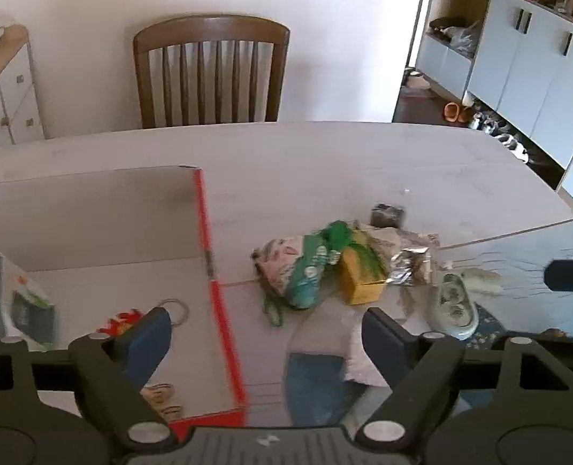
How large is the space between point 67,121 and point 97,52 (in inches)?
9.65

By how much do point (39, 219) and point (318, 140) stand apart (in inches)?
15.74

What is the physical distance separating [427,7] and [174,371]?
313.9 cm

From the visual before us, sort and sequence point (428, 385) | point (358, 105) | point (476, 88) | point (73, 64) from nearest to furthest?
point (428, 385)
point (73, 64)
point (358, 105)
point (476, 88)

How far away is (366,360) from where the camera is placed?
1.066 ft

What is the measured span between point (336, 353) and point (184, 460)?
292 mm

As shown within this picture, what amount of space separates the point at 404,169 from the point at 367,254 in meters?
0.230

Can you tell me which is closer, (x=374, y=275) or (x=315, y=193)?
(x=374, y=275)

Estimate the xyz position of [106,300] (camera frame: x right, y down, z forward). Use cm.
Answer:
(-16.2, 6.2, 33.4)

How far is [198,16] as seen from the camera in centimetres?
96.3

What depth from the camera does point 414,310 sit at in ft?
1.222

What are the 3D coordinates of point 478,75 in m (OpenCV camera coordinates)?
(1.298, -1.035, 2.321)

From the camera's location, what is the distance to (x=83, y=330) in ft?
1.011

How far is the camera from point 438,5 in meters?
2.577

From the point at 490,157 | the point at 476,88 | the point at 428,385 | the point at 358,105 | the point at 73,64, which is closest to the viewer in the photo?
the point at 428,385

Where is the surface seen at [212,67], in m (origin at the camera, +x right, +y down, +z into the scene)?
(-0.214, -0.483, 1.088)

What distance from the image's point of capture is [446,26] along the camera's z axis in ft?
8.443

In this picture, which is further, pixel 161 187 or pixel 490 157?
pixel 490 157

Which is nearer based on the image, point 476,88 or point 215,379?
point 215,379

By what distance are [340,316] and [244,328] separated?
8.8 centimetres

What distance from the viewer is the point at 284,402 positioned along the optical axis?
0.292 m

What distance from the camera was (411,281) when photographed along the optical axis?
15.27 inches

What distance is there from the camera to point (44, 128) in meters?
1.067
